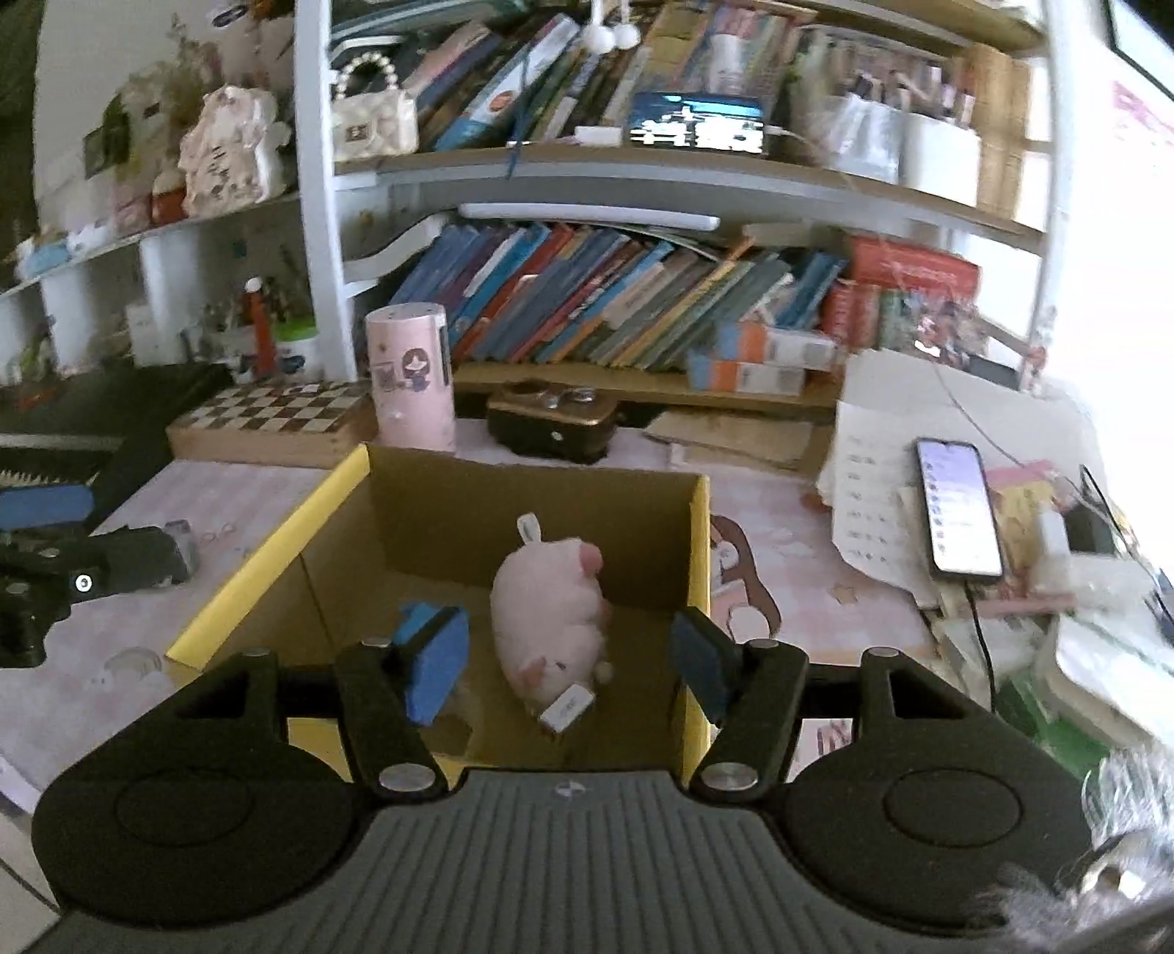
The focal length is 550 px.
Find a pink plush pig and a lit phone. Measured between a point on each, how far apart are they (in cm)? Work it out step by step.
Pink plush pig: pixel (547, 616), depth ≈ 30.6 cm
Lit phone: pixel (958, 509), depth ≈ 39.5 cm
Offset across the image ≈ 36.1 cm
Depth offset = 39.5 - 30.6 = 8.9 cm
Distance = √(offset across the image² + depth offset²) = √(36.1² + 8.9²) = 37.2 cm
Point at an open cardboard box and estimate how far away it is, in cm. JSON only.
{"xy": [265, 547], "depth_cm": 26.6}
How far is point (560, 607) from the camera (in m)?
0.308
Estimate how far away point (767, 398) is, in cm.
63.7
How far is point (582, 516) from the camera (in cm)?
35.3
